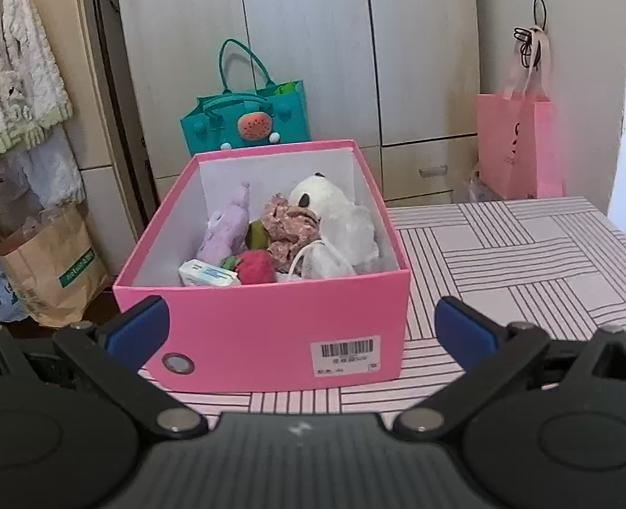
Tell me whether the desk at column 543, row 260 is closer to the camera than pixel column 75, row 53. yes
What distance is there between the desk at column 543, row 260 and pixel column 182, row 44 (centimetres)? around 103.1 cm
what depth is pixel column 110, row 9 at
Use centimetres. around 103.6 cm
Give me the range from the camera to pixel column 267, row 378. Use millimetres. around 312 mm
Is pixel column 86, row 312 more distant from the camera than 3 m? no
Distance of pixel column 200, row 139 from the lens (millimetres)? around 956 mm
